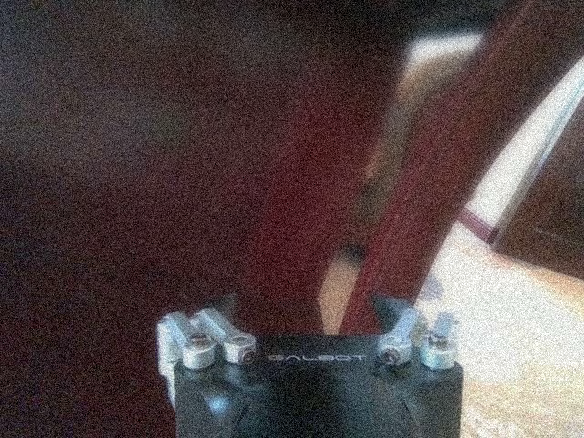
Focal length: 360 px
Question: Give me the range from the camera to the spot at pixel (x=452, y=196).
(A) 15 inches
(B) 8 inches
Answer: A

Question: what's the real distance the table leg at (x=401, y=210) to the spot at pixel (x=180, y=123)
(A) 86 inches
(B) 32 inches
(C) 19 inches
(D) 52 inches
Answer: C

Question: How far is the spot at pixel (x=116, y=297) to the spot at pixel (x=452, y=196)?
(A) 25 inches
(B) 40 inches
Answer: A

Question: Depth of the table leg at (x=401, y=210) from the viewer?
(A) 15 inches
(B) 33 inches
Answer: A

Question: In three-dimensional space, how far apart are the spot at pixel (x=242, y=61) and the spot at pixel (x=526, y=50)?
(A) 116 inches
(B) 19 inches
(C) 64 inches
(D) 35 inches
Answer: B

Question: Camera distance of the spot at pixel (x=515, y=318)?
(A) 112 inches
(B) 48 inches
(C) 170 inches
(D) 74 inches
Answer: B

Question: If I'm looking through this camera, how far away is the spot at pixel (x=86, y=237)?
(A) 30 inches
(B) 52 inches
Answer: A

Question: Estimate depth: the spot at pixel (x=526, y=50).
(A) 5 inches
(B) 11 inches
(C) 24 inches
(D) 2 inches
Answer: B

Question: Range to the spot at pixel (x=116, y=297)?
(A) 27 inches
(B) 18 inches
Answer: A

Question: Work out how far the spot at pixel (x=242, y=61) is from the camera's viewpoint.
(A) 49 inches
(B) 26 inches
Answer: B

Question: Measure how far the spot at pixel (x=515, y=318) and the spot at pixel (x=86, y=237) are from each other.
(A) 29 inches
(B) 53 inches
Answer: B

